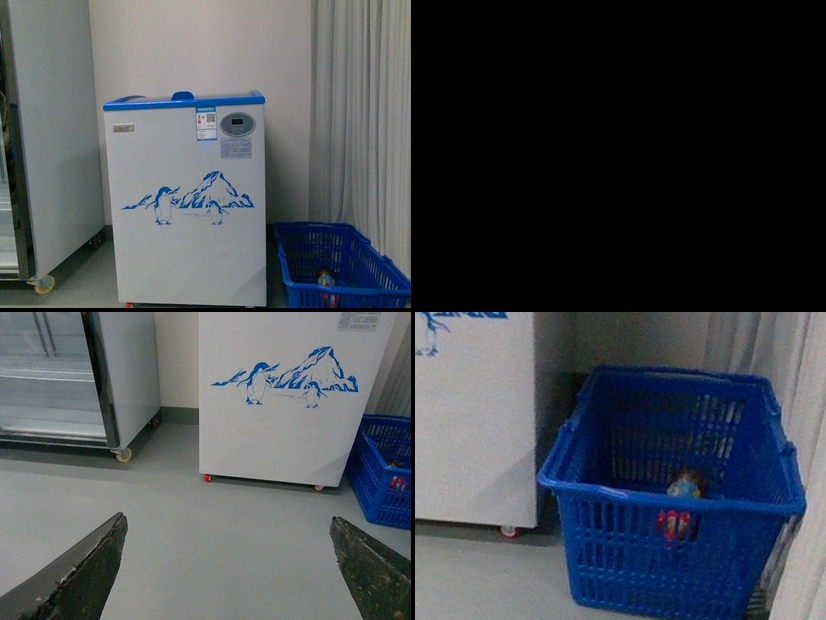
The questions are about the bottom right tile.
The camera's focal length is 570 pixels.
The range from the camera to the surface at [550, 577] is 95.1 centimeters.
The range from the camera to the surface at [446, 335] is 77.7 centimeters.
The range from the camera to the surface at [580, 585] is 86.3 centimeters.
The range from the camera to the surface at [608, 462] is 109.4 centimeters.
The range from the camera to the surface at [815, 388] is 68.2 centimeters.
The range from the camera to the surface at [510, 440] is 85.0 centimeters.
